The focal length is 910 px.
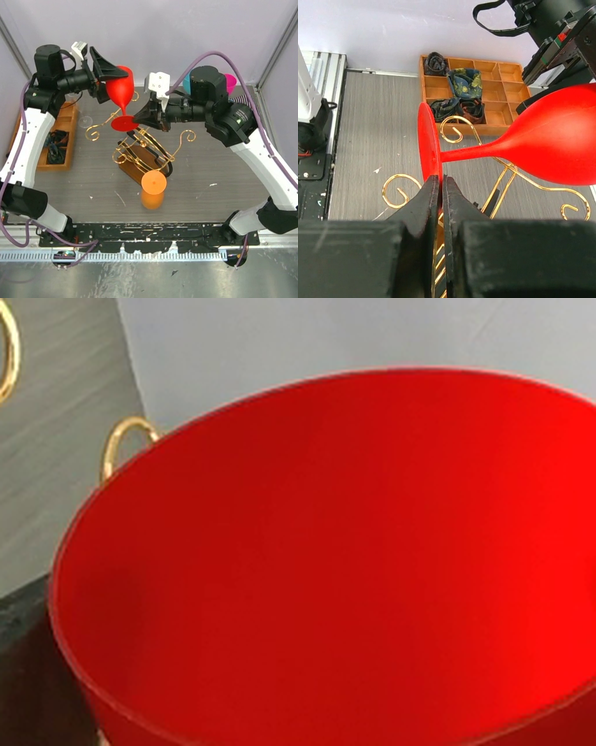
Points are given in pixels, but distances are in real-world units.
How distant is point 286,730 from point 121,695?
0.123ft

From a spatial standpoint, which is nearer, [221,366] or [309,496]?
[309,496]

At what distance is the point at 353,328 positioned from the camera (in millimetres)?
842

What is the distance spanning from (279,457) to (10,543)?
59.7cm

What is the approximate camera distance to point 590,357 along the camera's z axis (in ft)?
2.558

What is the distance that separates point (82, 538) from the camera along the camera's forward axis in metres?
0.134

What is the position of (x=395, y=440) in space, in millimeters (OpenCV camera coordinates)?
(17, -14, 158)

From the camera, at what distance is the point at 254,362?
0.893 metres

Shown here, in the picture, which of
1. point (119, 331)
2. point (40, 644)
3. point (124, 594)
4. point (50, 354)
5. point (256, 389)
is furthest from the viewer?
point (256, 389)

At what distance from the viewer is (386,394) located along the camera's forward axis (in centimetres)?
15.5

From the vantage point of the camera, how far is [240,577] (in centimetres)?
15.9

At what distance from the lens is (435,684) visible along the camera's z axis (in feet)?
0.551

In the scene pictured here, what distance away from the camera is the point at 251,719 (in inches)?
6.39

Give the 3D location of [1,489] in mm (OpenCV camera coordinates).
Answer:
(-221, -26, 705)

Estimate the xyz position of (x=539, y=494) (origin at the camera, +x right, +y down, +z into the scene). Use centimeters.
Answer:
(4.1, -0.5, 14.9)

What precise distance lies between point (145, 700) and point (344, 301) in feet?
2.389

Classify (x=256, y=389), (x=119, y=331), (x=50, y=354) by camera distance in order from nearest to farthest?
(x=50, y=354)
(x=119, y=331)
(x=256, y=389)

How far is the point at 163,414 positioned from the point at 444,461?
825 millimetres

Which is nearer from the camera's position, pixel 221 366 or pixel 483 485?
pixel 483 485

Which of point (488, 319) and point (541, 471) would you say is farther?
point (488, 319)

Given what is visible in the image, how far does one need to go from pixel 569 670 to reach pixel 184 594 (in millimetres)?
67

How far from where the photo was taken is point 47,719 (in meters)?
0.117
